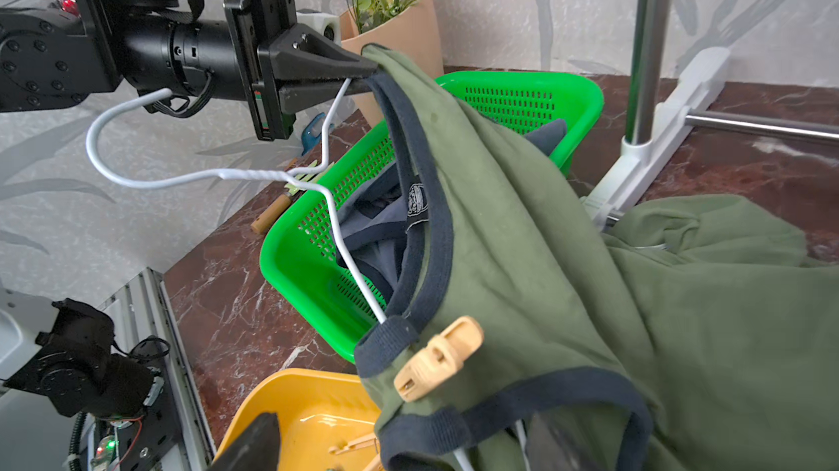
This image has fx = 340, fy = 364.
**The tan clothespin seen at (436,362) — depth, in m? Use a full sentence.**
The distance between the lens and the tan clothespin seen at (436,362) is 0.124 m.

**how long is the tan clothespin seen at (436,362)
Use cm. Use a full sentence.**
The estimate for the length of the tan clothespin seen at (436,362) is 4.2 cm.

